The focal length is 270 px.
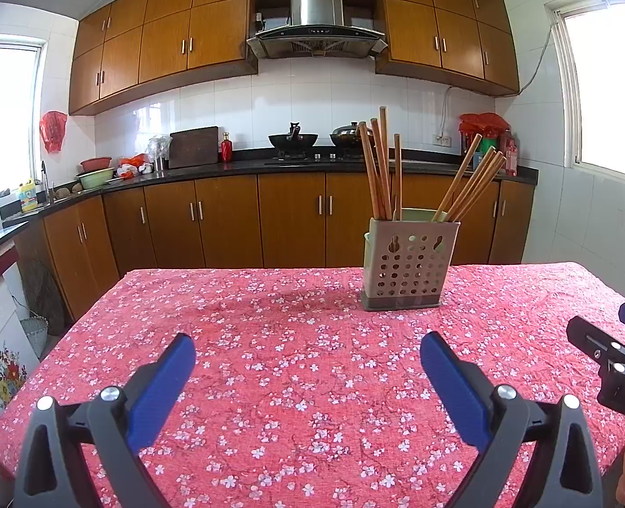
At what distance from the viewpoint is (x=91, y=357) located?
0.861 ft

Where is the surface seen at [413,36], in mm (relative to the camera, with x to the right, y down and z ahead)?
(674, -1451, 1294)

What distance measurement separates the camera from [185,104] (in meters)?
1.78

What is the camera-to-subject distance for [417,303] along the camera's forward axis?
402mm

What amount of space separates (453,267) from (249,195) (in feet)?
4.01

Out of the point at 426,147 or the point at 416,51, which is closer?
the point at 416,51

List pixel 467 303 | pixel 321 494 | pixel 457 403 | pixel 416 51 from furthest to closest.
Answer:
pixel 416 51, pixel 467 303, pixel 321 494, pixel 457 403

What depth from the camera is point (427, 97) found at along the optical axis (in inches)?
70.09

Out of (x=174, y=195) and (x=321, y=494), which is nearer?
(x=321, y=494)

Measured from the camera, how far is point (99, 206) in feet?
4.71

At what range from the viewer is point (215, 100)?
70.19 inches

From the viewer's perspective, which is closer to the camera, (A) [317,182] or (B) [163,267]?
(A) [317,182]

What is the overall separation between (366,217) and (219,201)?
2.819 feet

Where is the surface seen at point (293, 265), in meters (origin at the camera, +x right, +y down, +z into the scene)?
(-0.117, 0.072, 1.672)

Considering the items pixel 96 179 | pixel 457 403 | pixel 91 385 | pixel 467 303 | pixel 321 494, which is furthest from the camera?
pixel 96 179

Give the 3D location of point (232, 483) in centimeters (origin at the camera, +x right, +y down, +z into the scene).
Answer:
(-6.5, 18.5, 15.5)

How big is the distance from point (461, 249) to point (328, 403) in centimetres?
172.4

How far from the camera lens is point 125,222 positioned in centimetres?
153.4

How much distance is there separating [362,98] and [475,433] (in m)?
2.16

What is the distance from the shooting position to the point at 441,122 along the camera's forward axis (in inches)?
72.91

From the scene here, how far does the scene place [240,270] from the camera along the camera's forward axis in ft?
1.73

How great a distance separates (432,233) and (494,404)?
321 millimetres

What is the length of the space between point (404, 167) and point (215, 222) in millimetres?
1153
